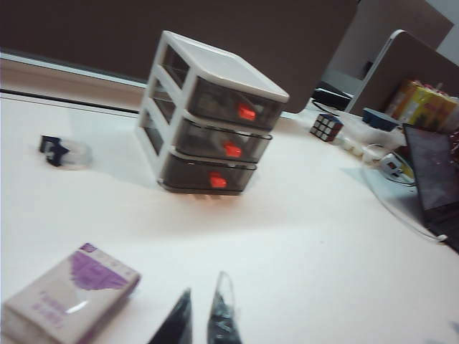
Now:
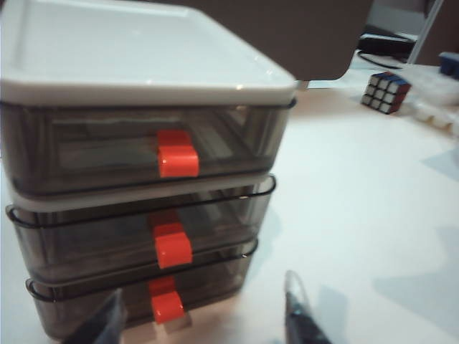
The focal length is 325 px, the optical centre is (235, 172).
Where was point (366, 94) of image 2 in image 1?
[314, 126]
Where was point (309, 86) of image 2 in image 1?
hidden
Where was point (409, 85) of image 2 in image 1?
[342, 125]
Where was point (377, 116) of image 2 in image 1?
[319, 141]
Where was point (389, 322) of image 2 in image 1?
[309, 220]
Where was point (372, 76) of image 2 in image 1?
[319, 115]
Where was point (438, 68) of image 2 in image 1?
[362, 118]
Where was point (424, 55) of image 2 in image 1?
[356, 108]
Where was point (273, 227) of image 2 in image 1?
[256, 176]
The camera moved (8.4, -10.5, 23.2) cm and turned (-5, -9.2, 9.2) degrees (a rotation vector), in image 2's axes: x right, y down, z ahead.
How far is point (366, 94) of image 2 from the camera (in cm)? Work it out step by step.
In image 1: (314, 126)
Lens distortion: small
With the camera's turn undone = (314, 126) rotated by (5, 9.2, -9.2) degrees = (362, 76)
Parallax in y = 76 − 94 = -18 px
Pixels from centre = 76 − 172 = -96 px
Depth = (focal length × move down − pixels from centre × move ahead) / parallax = (325 × (-10.5) − (-96) × 23.2) / (-18) = (-3412.5 − (-2227.2)) / (-18) = -1185.3 / (-18) = 65.8 cm
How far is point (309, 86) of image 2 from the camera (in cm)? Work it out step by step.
In image 1: hidden, so can't triangulate
Depth by eye ≈ 68.0 cm
